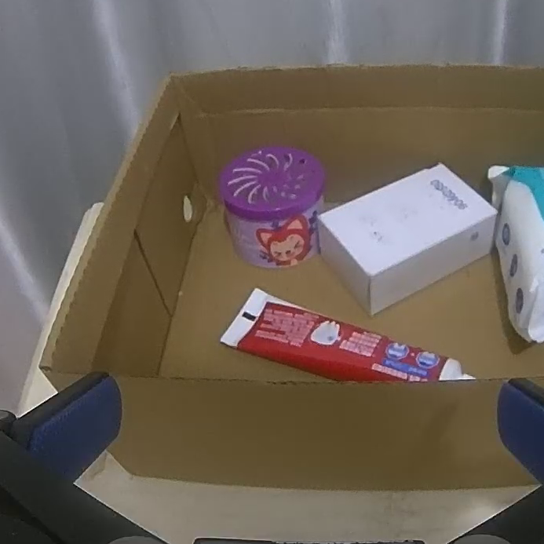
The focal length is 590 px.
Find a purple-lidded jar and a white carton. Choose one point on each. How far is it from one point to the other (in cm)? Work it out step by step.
Purple-lidded jar: at (270, 188), depth ≈ 36.8 cm
White carton: at (392, 241), depth ≈ 34.8 cm
Offset in the image plane ≈ 8.1 cm
Depth offset = 36.8 − 34.8 = 2.0 cm
Straight-line distance = √(offset in the image plane² + depth offset²) = √(8.1² + 2.0²) = 8.3 cm
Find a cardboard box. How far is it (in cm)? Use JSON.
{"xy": [157, 287], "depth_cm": 34.1}
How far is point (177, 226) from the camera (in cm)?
37.9
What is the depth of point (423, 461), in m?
0.25
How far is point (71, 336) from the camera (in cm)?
23.6
